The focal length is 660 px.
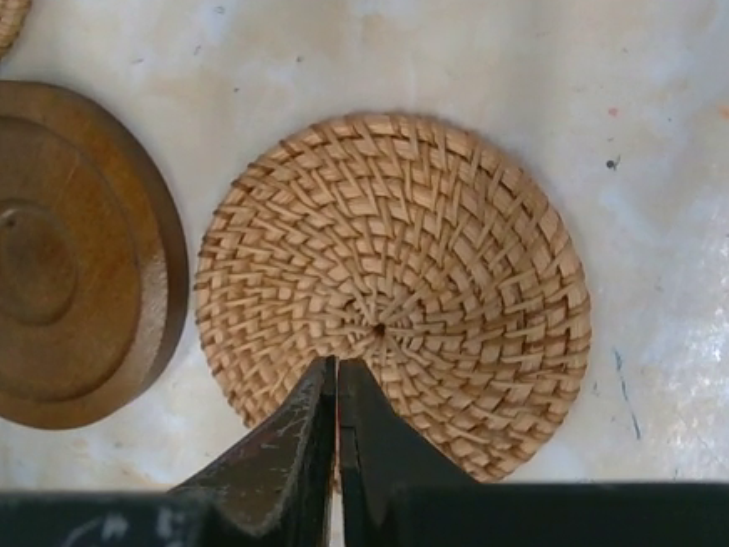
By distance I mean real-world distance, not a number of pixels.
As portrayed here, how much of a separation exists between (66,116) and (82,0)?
33 millimetres

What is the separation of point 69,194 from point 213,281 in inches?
1.96

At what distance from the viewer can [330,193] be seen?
169 mm

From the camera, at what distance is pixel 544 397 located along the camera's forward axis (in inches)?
6.48

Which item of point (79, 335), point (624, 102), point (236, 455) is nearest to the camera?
point (236, 455)

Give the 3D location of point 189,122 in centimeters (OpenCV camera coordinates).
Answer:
(-4.9, -4.2, 18.1)

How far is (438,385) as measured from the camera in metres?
0.173

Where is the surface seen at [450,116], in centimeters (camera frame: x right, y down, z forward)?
(2.1, -3.8, 16.0)

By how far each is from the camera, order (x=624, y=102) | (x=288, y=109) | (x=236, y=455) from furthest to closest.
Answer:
(x=288, y=109) → (x=624, y=102) → (x=236, y=455)

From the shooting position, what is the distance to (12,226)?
20.1 cm

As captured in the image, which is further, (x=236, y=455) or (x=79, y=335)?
(x=79, y=335)

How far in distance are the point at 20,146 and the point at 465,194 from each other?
13.0 cm

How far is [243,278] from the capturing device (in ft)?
0.596

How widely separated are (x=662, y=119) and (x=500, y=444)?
0.289 ft

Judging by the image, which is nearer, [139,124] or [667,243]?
[667,243]

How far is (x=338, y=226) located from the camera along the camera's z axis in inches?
6.73

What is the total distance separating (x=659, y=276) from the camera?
0.508 feet

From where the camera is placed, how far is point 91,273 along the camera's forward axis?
19.3 cm

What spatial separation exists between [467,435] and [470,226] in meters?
0.055

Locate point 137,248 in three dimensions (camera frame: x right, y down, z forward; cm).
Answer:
(-6.4, -0.7, 18.4)

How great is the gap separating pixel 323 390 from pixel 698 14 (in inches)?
4.42

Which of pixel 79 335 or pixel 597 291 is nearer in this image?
pixel 597 291

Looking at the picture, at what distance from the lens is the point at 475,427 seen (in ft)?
0.568
